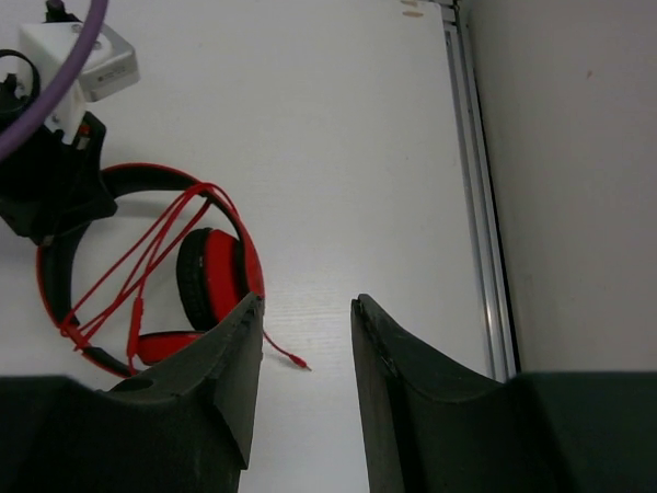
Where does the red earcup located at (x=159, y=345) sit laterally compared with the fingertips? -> left: 10.6 centimeters
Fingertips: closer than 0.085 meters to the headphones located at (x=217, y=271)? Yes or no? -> no
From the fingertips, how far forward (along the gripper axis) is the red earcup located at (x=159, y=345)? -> 6.2 centimeters
